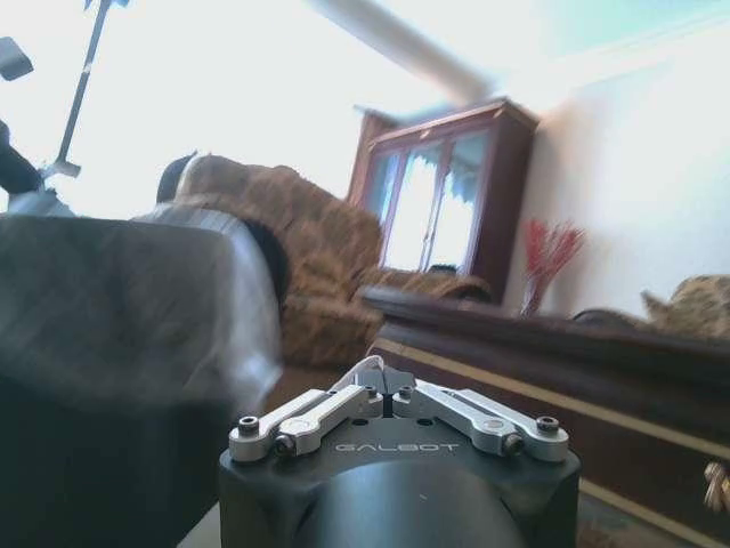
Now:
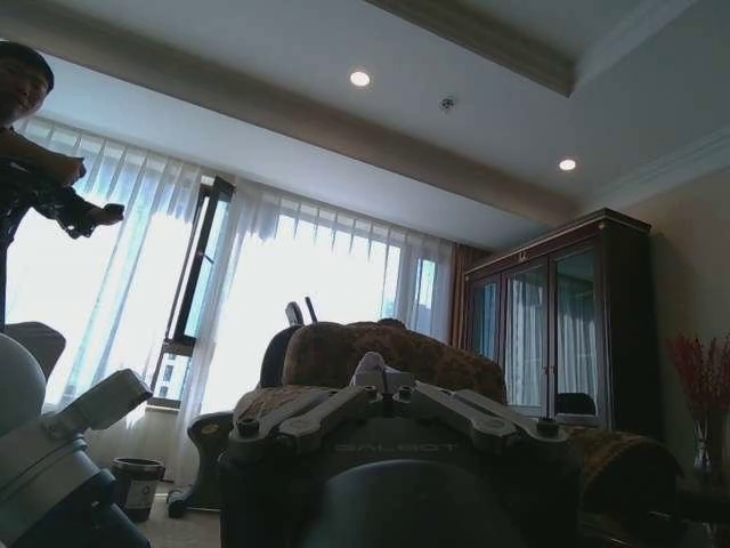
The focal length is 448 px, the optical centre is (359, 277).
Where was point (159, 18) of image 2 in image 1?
out of view
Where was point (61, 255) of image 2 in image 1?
out of view
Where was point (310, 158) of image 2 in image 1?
out of view
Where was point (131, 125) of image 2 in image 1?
out of view
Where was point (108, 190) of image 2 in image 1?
out of view
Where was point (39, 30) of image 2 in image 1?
out of view
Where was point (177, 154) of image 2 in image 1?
out of view
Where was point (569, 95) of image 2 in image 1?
out of view
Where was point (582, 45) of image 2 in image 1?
out of view
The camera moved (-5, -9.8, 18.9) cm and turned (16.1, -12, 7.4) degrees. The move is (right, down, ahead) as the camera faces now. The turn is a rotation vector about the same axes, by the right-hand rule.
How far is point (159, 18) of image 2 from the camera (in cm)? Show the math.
Same point in image 1: out of view, so can't triangulate
Depth by eye ≈ 246.1 cm
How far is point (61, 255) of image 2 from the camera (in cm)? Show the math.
Same point in image 1: out of view, so can't triangulate
Depth by eye ≈ 317.4 cm
